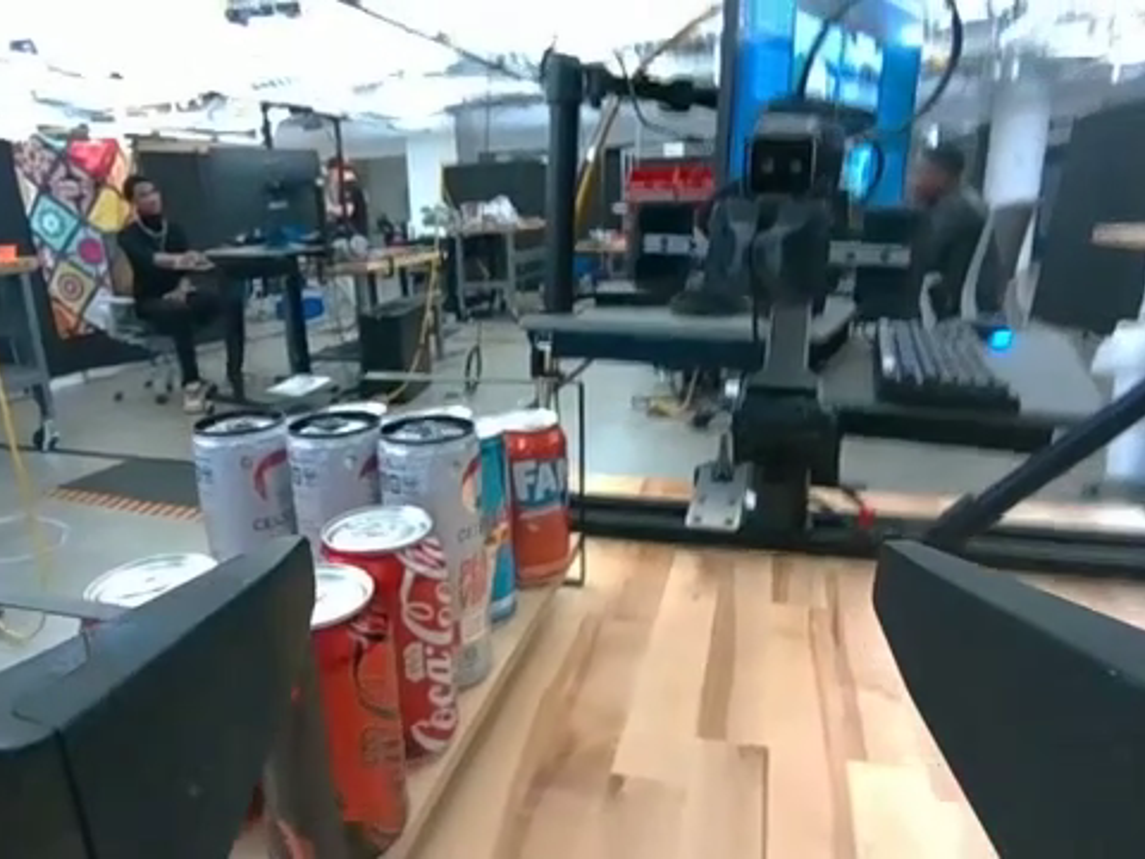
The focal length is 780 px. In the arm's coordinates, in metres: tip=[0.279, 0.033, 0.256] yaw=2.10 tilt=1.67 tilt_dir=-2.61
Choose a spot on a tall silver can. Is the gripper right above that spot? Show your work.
Tall silver can: pixel (428, 452)
Spot straight below the gripper: below the picture
Error right in the picture ~ -0.067 m
Error up in the picture ~ 0.295 m
Picture right, in the arm's axes = (cos(yaw), sin(yaw)) = (cos(2.10), sin(2.10)) = (-0.505, 0.863)
Picture up, in the arm's axes = (-sin(yaw), cos(yaw)) = (-0.863, -0.505)
Move = error right * picture right + error up * picture up = -0.067 * (-0.505, 0.863) + 0.295 * (-0.863, -0.505) = (-0.221, -0.207) m
Target = tip + move = (0.279, 0.033) + (-0.221, -0.207) = (0.058, -0.174) m
Distance to move = sqrt((-0.221)**2 + (-0.207)**2) = 0.303 m
Lined up (within 0.02 m)? 0.303 >= 0.02, so no
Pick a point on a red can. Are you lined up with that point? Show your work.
Red can: pixel (380, 538)
Spot straight below the gripper: below the picture
Error right in the picture ~ -0.085 m
Error up in the picture ~ 0.245 m
Picture right, in the arm's axes = (cos(yaw), sin(yaw)) = (cos(2.10), sin(2.10)) = (-0.505, 0.863)
Picture up, in the arm's axes = (-sin(yaw), cos(yaw)) = (-0.863, -0.505)
Move = error right * picture right + error up * picture up = -0.085 * (-0.505, 0.863) + 0.245 * (-0.863, -0.505) = (-0.169, -0.197) m
Target = tip + move = (0.279, 0.033) + (-0.169, -0.197) = (0.110, -0.164) m
Distance to move = sqrt((-0.169)**2 + (-0.197)**2) = 0.260 m
Lined up (within 0.02 m)? 0.260 >= 0.02, so no
